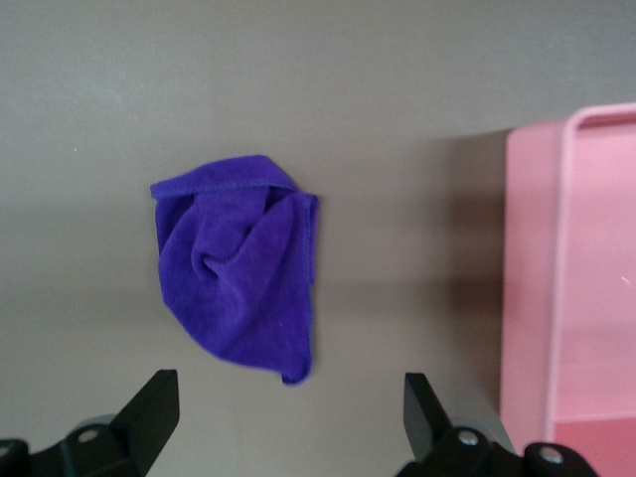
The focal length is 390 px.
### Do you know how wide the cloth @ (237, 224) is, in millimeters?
Something like 135 mm.

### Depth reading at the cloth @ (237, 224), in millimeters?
That's 312 mm.

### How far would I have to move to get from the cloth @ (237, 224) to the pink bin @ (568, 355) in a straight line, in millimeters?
It's about 345 mm.

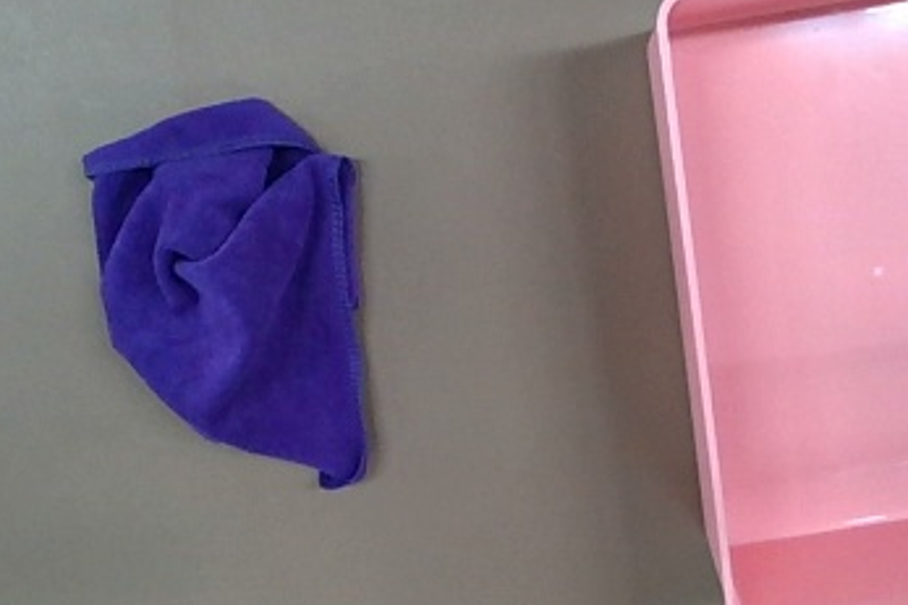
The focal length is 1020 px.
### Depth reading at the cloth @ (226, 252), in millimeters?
That's 515 mm.

